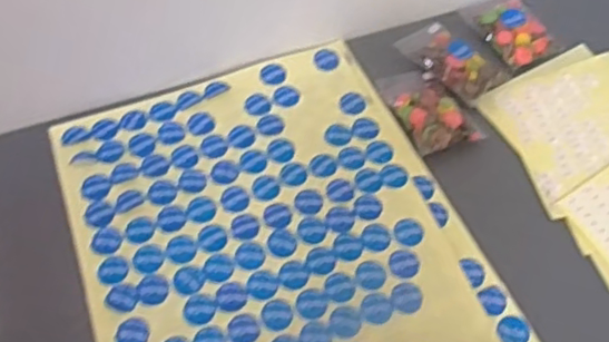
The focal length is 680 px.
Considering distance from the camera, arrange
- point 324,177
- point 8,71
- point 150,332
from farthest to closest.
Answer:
point 8,71
point 324,177
point 150,332

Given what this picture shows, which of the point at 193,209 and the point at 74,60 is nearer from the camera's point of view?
the point at 193,209

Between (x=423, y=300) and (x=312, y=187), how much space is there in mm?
153

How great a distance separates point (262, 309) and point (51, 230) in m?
0.210

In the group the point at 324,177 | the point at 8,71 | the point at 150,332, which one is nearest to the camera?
the point at 150,332

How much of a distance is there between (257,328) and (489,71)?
36.1 cm

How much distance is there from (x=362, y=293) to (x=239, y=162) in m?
0.182

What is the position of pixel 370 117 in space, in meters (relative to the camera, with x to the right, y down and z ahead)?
(0.070, -0.057, 0.717)

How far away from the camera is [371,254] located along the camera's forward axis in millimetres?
638

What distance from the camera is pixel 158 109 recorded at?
0.727 meters

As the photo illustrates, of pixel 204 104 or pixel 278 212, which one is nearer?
pixel 278 212

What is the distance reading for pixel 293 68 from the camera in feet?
2.475

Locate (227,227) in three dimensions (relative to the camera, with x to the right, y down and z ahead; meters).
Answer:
(-0.071, 0.053, 0.659)

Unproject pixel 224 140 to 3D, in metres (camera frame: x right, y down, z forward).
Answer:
(-0.081, -0.032, 0.706)

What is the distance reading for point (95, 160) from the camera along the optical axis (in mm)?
696

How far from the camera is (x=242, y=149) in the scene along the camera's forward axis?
69.9 cm

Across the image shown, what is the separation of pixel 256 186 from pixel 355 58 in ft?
0.633

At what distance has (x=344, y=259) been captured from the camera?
0.638m

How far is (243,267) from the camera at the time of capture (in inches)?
25.09

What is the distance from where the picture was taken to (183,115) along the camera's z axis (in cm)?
72.3

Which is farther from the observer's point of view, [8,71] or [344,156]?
[8,71]

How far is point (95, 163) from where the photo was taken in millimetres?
696

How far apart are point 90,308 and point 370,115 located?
32.5cm
